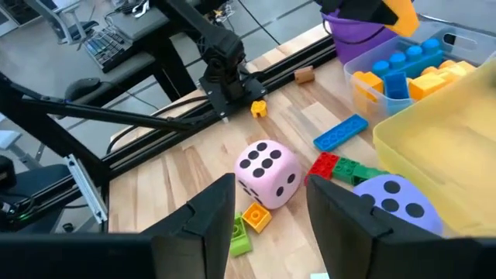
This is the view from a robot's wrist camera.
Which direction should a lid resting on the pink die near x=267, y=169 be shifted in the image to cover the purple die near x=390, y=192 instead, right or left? right
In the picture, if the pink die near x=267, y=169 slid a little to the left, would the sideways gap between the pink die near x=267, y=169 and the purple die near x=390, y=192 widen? yes
